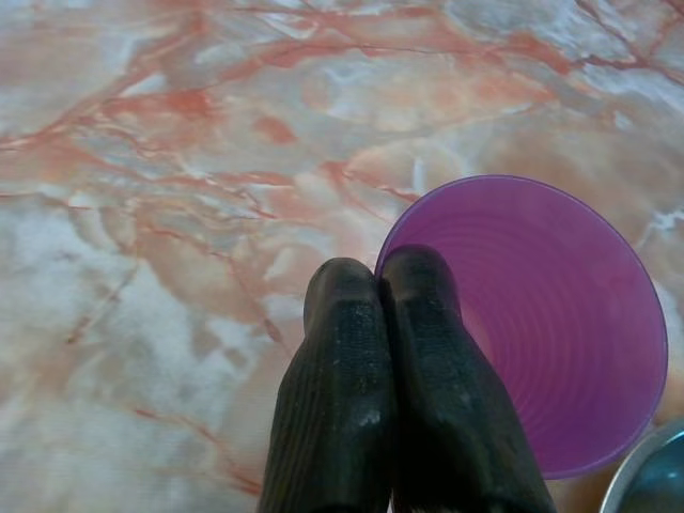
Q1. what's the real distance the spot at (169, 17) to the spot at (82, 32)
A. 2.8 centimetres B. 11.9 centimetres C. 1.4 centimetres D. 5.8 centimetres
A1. D

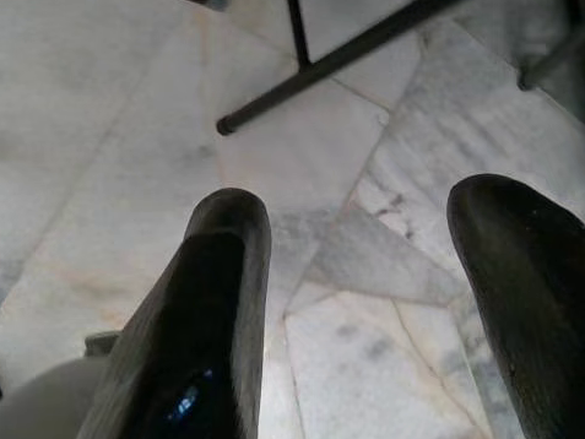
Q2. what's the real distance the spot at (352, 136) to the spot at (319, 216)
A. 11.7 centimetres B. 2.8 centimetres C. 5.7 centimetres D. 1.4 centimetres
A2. A

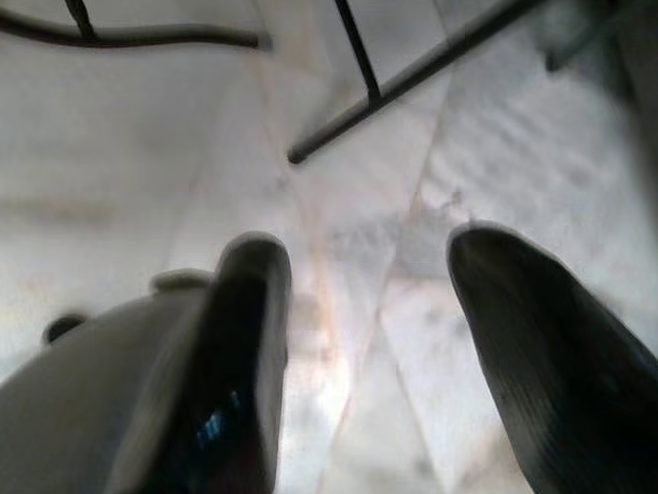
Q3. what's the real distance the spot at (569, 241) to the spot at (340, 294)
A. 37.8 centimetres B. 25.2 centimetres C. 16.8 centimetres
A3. A

